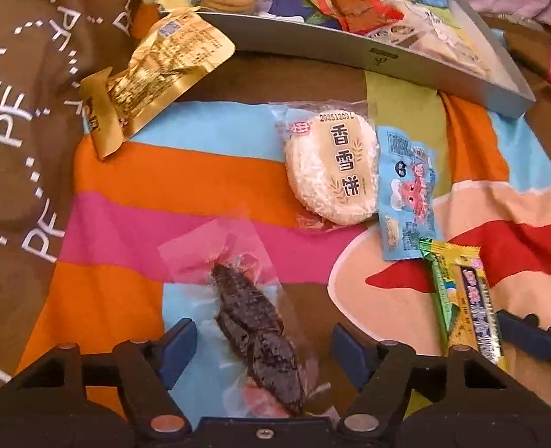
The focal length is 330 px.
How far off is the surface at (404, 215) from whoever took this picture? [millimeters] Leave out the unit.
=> 202
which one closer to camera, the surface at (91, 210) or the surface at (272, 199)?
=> surface at (91, 210)
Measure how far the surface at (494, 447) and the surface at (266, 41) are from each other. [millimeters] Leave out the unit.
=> 251
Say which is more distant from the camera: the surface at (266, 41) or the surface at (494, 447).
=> surface at (266, 41)
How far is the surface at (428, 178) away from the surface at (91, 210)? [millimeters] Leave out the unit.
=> 223
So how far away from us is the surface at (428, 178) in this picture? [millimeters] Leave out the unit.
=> 223
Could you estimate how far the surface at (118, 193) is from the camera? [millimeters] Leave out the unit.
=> 171
